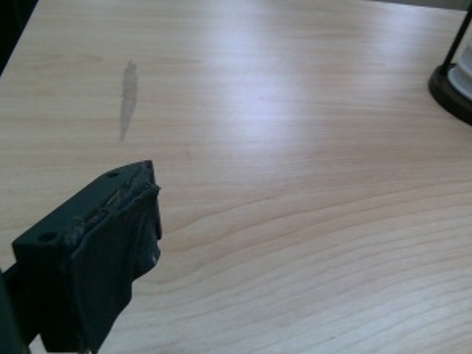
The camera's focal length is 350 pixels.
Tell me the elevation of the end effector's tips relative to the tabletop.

Approximately 0.057m

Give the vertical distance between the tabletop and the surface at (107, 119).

Approximately 0.000m

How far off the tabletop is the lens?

Approximately 0.136m

